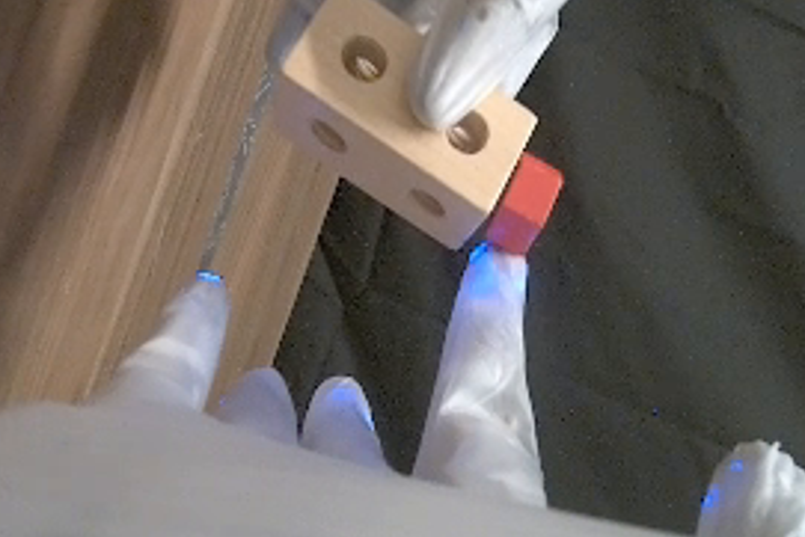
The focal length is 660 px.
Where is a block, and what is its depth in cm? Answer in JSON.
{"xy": [435, 173], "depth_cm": 16.1}
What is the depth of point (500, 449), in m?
0.114
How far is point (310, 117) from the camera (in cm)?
16.5
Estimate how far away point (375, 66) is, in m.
0.166
